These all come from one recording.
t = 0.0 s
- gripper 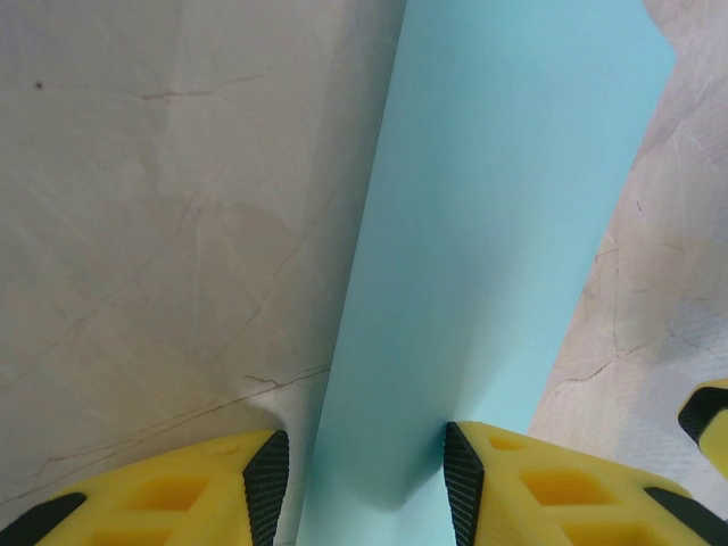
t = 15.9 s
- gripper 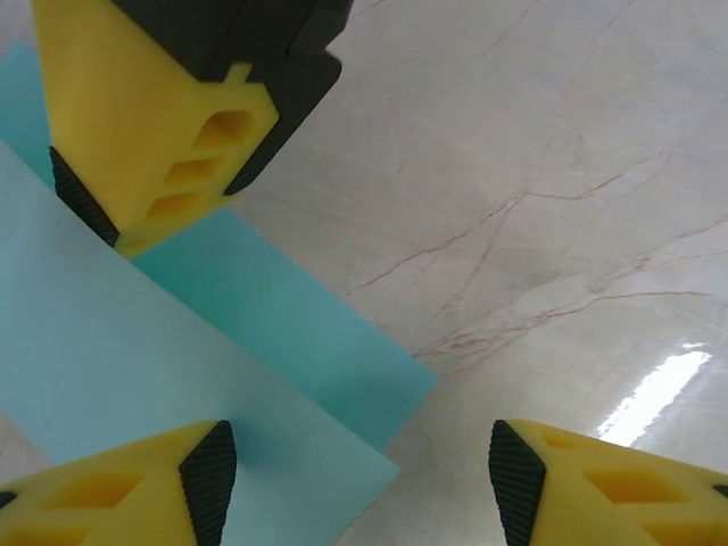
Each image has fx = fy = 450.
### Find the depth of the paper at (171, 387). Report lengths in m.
0.127 m

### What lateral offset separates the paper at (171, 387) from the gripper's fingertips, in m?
left 0.054 m

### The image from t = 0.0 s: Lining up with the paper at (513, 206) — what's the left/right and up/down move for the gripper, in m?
right 0.033 m, up 0.044 m

